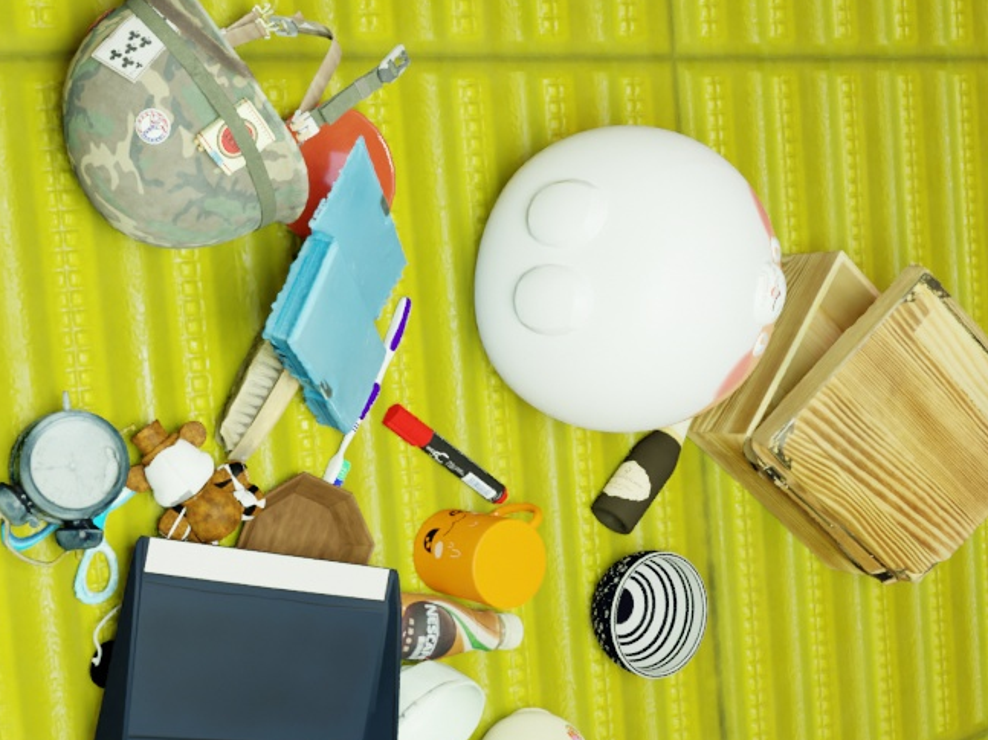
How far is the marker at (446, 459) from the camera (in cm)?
126.2
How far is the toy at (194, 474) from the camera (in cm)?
111.0
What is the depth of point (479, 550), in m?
1.205
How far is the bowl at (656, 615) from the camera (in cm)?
135.0
